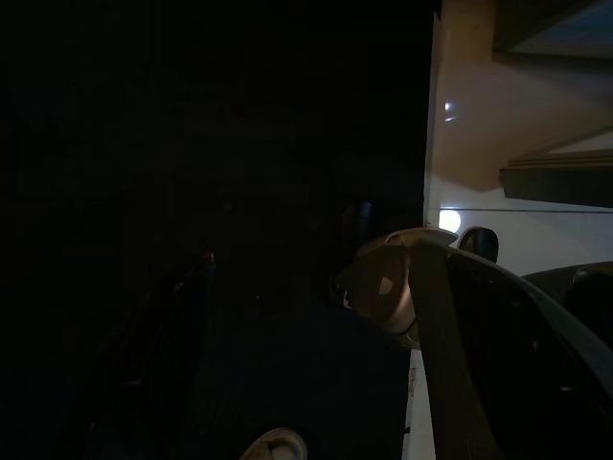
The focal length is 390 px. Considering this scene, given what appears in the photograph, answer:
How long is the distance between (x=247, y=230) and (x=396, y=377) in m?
0.366

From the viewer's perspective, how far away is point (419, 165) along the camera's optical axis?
674 mm

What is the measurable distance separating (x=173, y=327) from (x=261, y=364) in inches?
24.14

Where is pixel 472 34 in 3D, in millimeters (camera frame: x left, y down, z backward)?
(-259, -316, -630)

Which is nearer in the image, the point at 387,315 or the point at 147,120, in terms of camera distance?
the point at 387,315

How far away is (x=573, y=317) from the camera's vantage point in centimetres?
7.2

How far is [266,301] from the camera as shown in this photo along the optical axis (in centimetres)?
64.5

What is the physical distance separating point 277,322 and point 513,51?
1.870ft

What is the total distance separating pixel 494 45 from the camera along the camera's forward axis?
0.619m

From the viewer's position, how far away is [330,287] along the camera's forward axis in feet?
2.160

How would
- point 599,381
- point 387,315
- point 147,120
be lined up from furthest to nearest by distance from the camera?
point 147,120
point 387,315
point 599,381

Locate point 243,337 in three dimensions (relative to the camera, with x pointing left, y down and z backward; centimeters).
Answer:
(11.5, 18.0, -64.4)

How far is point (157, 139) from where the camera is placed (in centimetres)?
61.4

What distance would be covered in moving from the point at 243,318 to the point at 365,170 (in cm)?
31.9

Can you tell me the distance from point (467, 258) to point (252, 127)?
1.855ft

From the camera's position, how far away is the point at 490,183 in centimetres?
66.3

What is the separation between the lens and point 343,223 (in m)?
0.655

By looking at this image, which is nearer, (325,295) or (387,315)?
(387,315)

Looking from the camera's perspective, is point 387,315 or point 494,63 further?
point 494,63

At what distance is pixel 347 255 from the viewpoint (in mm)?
659

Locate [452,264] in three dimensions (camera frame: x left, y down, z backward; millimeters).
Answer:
(-37, 9, -105)

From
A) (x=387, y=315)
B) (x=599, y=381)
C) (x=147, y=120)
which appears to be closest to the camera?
(x=599, y=381)

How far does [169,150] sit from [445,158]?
1.474 ft
